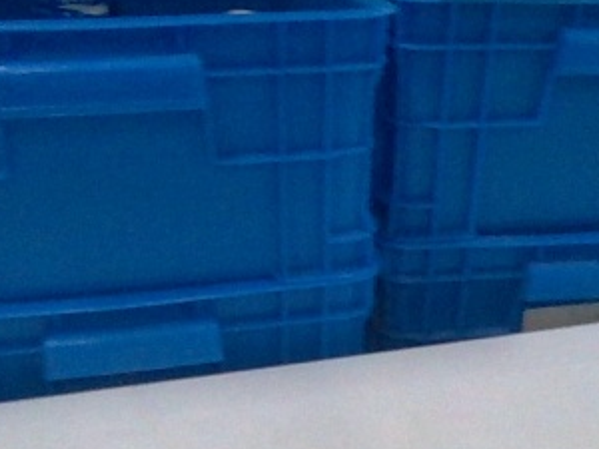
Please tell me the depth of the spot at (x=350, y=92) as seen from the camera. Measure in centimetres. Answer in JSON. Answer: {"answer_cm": 46.0}
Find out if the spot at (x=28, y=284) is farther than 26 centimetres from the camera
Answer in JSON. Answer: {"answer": true}
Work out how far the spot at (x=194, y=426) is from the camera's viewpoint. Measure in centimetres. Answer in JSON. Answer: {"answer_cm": 44.8}
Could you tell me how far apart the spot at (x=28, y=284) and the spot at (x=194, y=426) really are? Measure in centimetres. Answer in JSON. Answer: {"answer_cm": 12.5}
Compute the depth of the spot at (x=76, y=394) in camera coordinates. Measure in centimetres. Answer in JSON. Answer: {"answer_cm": 48.2}
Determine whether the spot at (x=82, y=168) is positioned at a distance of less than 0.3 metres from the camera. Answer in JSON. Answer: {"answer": false}
